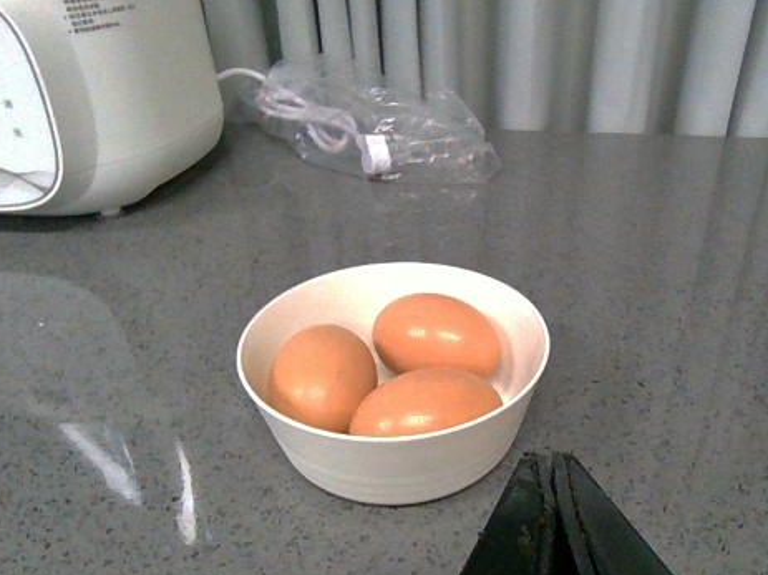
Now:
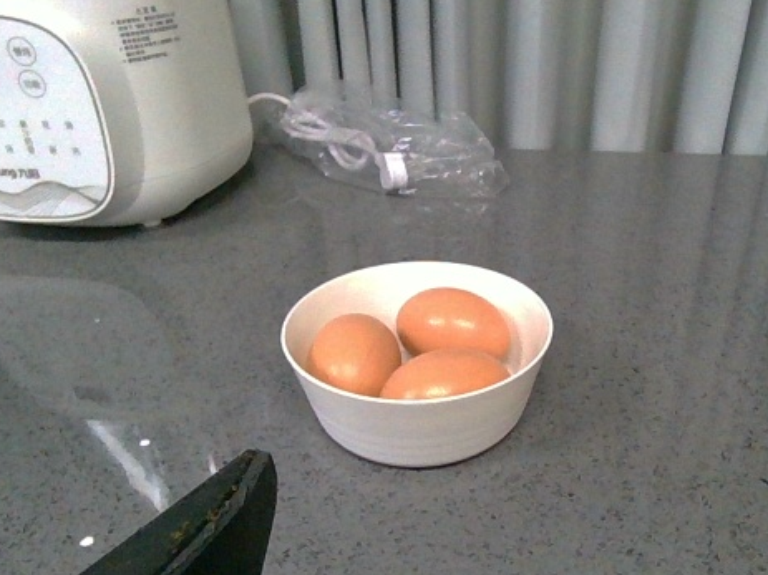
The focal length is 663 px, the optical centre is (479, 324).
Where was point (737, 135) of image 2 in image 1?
[743, 116]
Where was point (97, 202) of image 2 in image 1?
[44, 190]
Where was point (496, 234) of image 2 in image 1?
[486, 225]
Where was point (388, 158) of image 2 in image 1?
[370, 140]
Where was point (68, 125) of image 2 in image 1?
[7, 103]
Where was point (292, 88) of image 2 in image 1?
[268, 63]
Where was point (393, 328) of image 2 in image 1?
[369, 340]
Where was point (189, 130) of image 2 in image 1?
[149, 109]
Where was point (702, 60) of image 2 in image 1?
[707, 35]
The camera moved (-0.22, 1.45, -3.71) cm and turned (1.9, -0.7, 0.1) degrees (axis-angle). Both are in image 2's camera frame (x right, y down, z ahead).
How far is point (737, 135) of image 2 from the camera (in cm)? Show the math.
Same point in image 1: (743, 116)
Lens distortion: small
With the camera's turn undone = (743, 116) rotated by (-1.9, 0.7, -0.1) degrees = (749, 138)
Disparity in x = 749 - 737 = 12 px
Pixels from centre = 749 - 479 = 270 px
Depth = (focal length * move right - pixels from centre * move ahead) / disparity = (663 * (-0.22) - 270 * (-3.71)) / 12 = (-145.86 - (-1001.7)) / 12 = 855.84 / 12 = 71.3 cm
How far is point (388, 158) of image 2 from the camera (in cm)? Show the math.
Same point in image 1: (370, 140)
Lens distortion: small
With the camera's turn undone = (370, 140) rotated by (-1.9, 0.7, -0.1) degrees = (379, 164)
Disparity in x = 379 - 388 = -9 px, too small to triangulate
Depth: about 56.9 cm
